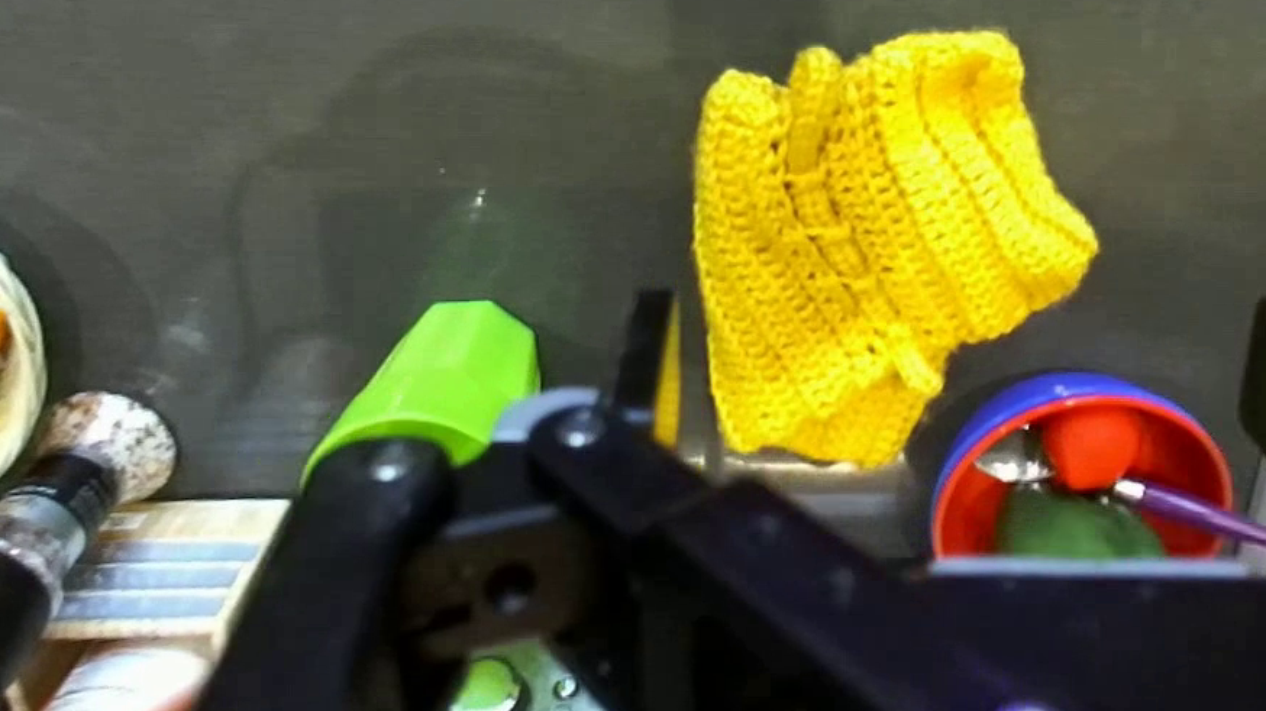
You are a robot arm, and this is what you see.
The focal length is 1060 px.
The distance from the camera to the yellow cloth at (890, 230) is four hundred thirty-six millimetres.
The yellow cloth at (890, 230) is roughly one hundred sixty-eight millimetres across.
